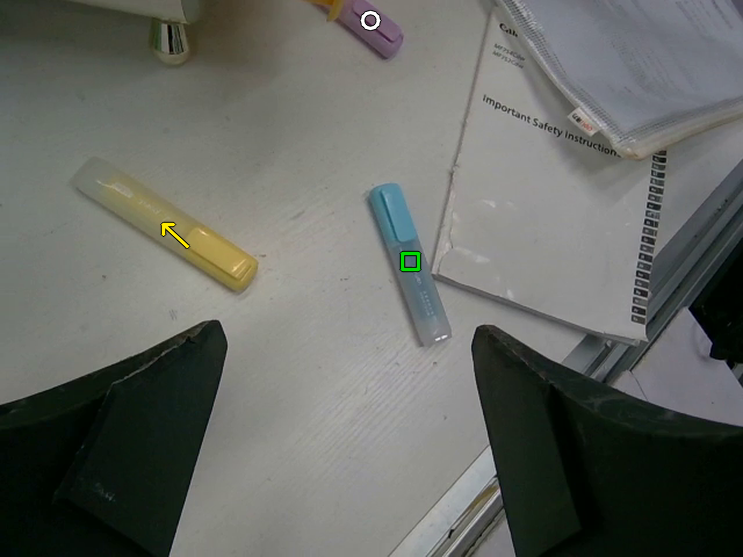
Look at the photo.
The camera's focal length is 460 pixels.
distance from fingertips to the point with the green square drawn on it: 0.17 m
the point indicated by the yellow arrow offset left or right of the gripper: 0.12 m to the left
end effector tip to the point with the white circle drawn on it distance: 0.29 m
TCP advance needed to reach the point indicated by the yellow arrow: 0.12 m
